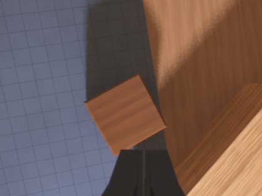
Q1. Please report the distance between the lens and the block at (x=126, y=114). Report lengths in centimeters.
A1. ~18.5 cm

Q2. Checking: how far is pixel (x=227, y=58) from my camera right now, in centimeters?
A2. ~23.7 cm

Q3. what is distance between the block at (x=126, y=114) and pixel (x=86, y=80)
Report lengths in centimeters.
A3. ~5.6 cm

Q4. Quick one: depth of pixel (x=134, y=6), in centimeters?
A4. ~22.6 cm

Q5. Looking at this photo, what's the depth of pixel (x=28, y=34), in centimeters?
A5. ~21.7 cm

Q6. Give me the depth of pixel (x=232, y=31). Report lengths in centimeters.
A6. ~23.7 cm

